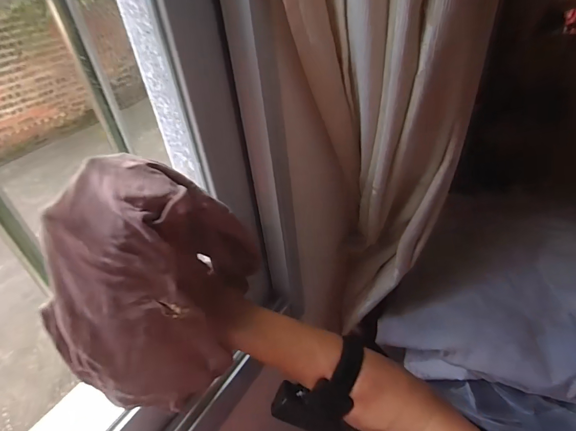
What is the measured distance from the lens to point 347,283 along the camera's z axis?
624 millimetres

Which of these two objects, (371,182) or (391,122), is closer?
(391,122)

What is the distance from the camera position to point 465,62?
0.320 metres

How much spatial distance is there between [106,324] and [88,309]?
0.017m

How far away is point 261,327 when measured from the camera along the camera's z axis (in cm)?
32.9

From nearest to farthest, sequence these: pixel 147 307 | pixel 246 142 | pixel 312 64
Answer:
1. pixel 147 307
2. pixel 312 64
3. pixel 246 142

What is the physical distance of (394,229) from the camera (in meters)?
0.512

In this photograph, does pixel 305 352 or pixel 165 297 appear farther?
pixel 305 352

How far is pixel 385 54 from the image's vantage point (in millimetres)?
317

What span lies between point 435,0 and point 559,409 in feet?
1.668

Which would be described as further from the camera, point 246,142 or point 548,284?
point 548,284

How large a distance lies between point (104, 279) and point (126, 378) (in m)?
0.091

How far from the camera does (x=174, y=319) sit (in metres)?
0.283

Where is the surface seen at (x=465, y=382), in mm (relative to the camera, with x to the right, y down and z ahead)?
(254, 239, 511)

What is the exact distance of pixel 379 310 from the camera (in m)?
0.593

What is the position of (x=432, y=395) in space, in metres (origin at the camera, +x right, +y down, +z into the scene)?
(0.133, 0.166, 0.328)

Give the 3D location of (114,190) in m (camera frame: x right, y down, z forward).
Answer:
(-0.124, -0.018, 0.254)

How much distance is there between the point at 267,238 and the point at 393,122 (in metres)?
0.220

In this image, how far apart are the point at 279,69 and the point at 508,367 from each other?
489 millimetres

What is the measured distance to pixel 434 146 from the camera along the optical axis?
0.387 metres

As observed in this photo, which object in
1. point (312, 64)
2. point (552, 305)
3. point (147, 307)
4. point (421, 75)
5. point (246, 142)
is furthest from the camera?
point (552, 305)

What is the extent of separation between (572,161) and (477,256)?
104.0 centimetres

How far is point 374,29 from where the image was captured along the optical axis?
0.303 metres
